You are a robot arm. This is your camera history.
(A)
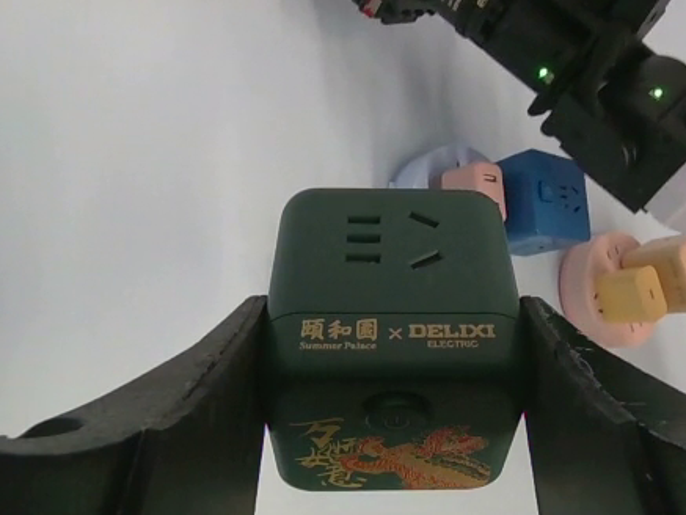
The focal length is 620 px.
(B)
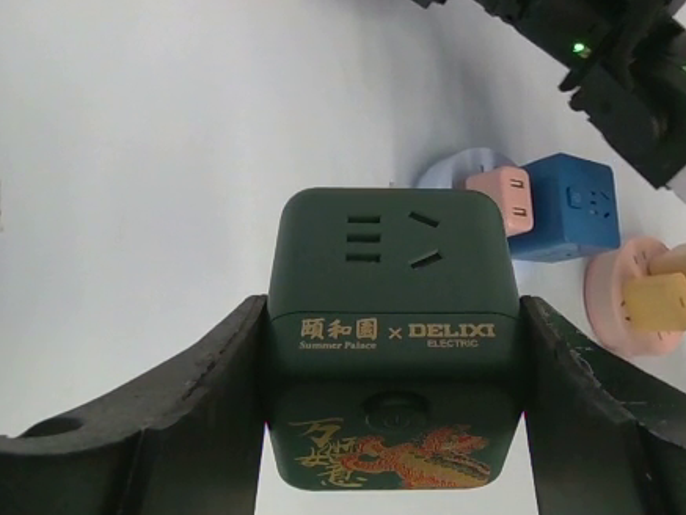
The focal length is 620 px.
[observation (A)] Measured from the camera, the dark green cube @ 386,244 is 137 mm away.
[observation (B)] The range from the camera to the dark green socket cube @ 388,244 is 142 mm.
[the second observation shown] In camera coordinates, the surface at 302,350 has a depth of 123 mm.
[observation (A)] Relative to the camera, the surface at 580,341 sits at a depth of 108 mm.
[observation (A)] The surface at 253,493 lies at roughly 118 mm from the camera.
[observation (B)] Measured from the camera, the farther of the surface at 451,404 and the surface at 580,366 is the surface at 451,404.
